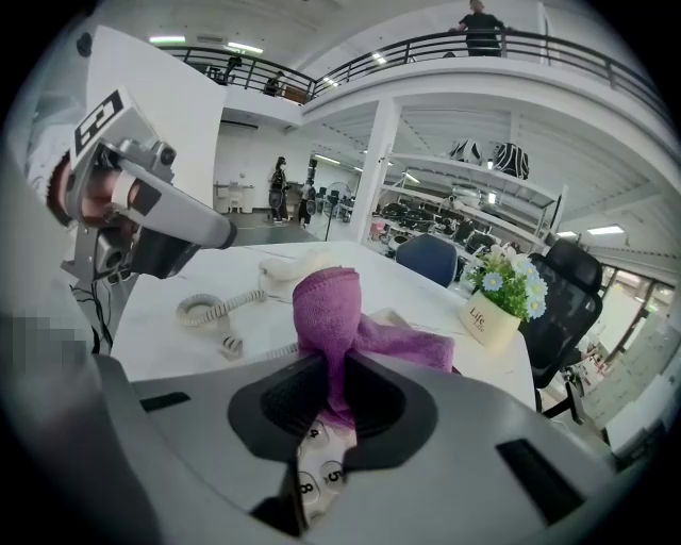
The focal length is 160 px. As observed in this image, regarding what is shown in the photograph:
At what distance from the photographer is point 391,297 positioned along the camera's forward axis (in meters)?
0.34

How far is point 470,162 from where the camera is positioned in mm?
1127

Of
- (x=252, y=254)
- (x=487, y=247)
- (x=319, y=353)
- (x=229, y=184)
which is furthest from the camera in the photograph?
(x=229, y=184)

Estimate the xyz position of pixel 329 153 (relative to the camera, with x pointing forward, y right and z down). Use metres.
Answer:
(4.309, -0.293, -3.584)

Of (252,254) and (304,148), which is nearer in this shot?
(252,254)

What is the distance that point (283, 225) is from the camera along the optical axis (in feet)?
11.99

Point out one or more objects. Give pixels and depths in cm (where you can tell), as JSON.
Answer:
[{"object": "cloth", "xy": [332, 309], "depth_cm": 9.5}, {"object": "phone", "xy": [311, 465]}]

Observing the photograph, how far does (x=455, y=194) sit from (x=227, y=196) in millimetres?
4540

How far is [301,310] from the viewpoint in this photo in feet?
0.32

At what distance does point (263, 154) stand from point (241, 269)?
183.36 inches

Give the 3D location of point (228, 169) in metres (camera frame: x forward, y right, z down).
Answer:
(3.122, -2.733, -2.484)

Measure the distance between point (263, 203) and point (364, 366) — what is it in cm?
488.5

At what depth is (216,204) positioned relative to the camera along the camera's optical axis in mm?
3236

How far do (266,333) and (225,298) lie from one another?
0.10m

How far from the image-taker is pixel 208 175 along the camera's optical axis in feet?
4.70

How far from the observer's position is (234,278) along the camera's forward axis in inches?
10.88

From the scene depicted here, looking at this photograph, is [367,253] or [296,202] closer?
[367,253]

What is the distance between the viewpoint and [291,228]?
3.54 m
